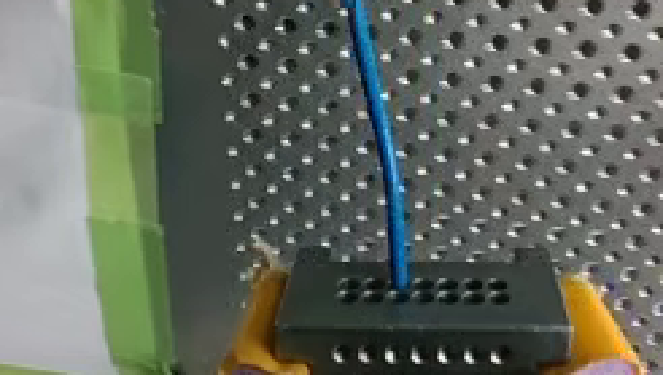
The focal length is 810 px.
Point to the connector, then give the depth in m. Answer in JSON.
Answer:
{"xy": [424, 303], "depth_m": 0.120}

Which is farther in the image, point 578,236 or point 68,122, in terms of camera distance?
point 68,122

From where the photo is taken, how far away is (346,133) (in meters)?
0.407

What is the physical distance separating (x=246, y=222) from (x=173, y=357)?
11.9 centimetres

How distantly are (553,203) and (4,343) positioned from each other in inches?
14.40

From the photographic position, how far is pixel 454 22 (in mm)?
365

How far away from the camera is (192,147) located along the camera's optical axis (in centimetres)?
43.3

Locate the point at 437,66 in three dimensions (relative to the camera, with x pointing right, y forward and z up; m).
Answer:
(0.050, 0.377, 0.057)

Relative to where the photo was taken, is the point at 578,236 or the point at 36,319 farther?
the point at 36,319

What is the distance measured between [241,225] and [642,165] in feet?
0.701

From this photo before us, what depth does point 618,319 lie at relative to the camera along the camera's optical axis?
1.389 feet

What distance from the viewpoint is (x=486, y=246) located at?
16.55 inches

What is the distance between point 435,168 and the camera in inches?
15.93

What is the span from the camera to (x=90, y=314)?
51.5 cm

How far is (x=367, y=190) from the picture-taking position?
0.421 metres

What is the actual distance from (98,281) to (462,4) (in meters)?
0.275

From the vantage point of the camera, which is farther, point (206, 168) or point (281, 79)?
point (206, 168)

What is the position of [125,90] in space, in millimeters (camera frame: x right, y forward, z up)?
(-104, 425, 49)
